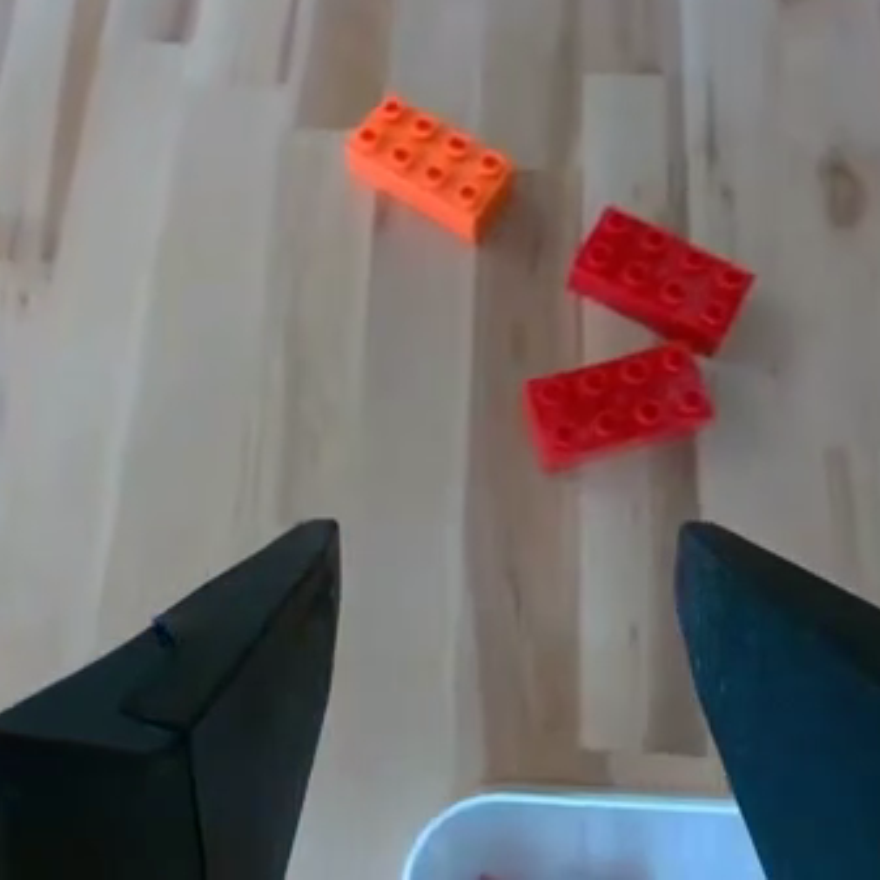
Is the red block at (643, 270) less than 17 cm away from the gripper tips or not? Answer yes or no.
No
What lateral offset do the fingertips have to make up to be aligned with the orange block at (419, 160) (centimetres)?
Left 2.2 cm
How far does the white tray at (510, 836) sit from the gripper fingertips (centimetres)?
22.1 cm
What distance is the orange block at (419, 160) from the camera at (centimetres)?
34.2 cm
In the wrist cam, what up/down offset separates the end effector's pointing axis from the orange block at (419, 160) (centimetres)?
Up 3.6 cm
